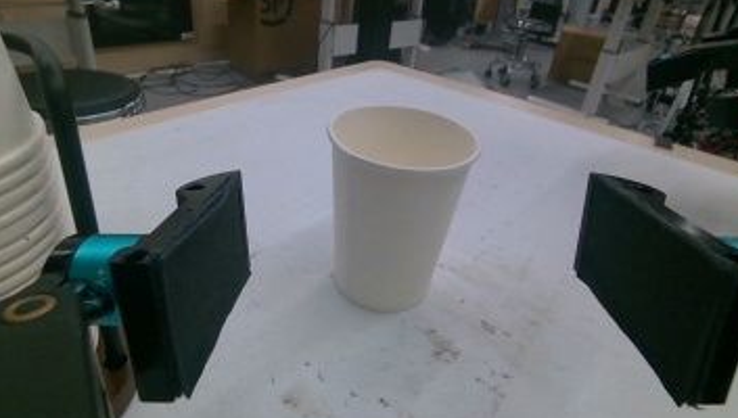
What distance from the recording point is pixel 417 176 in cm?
18.8

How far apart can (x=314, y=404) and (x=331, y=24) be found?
228.2 centimetres

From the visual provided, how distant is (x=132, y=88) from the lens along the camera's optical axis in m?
1.09

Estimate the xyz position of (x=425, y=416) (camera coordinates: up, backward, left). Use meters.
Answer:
(-0.087, -0.192, -0.024)

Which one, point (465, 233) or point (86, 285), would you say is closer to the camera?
point (86, 285)

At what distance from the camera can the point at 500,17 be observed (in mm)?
4432

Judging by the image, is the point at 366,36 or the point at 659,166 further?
the point at 366,36

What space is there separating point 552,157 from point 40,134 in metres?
0.41

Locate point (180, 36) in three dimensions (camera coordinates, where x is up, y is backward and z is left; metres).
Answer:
(1.006, -2.610, 1.096)

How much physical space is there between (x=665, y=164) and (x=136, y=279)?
530mm

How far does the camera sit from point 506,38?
4.42m

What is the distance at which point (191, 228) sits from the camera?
3.05 inches

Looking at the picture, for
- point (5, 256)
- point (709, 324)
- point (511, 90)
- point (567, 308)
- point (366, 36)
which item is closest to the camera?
point (709, 324)

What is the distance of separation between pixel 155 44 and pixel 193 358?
287.8cm

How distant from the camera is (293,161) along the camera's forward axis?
1.241 ft

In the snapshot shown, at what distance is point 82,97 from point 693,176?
44.99 inches

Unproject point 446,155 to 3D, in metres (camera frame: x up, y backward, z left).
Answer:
(0.028, -0.239, -0.041)

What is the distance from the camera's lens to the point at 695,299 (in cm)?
6.4

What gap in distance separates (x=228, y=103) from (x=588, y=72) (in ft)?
10.75

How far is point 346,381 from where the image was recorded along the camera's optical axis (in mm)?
202

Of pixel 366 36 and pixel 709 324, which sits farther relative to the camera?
pixel 366 36

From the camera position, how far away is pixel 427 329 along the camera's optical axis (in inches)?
9.23

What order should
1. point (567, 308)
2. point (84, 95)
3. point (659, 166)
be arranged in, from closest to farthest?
point (567, 308) < point (659, 166) < point (84, 95)
